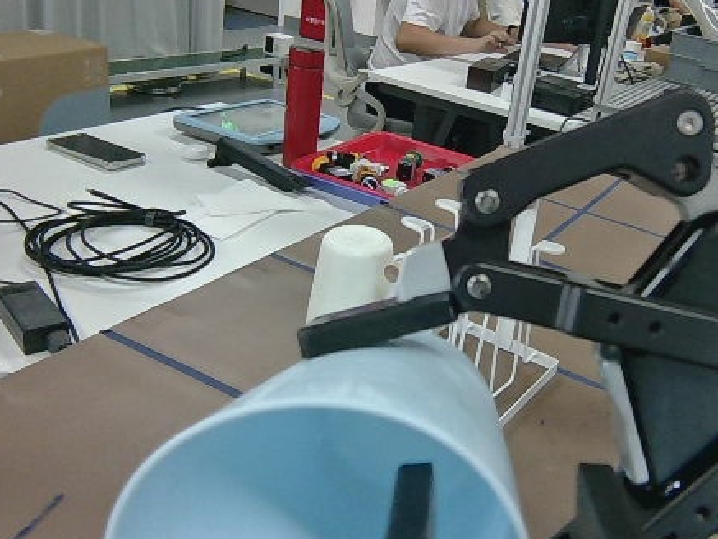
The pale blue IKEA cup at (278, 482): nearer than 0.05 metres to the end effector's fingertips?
No.
